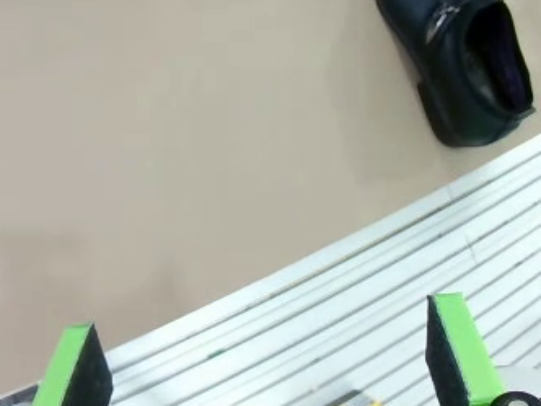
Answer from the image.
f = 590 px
[INFO] camera depth of the surface at (x=328, y=201): 523 mm.
[INFO] Euclidean the surface at (x=450, y=90)–the surface at (x=197, y=103): 222 mm.
[INFO] the surface at (x=341, y=382) rearward offset from the surface at (x=246, y=165): 169 mm.
[INFO] depth of the surface at (x=197, y=103): 490 mm.
[INFO] the surface at (x=132, y=100) distance from lens: 473 mm.
